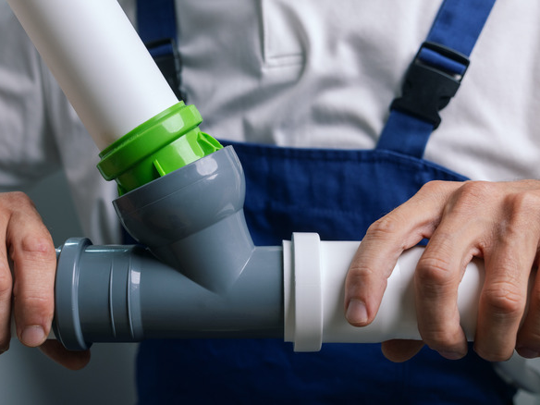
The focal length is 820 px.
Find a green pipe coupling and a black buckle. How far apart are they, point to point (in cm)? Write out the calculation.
Green pipe coupling: at (156, 148), depth ≈ 43.0 cm
Black buckle: at (430, 84), depth ≈ 59.1 cm
Difference across the image ≈ 19.4 cm
Depth difference = 59.1 - 43.0 = 16.1 cm
Straight-line distance = sqrt(difference across the image^2 + depth difference^2) = sqrt(19.4^2 + 16.1^2) = 25.2 cm
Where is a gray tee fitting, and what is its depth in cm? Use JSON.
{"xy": [178, 269], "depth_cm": 46.2}
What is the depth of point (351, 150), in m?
0.614
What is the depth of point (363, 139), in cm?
62.3
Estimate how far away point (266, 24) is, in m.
0.633
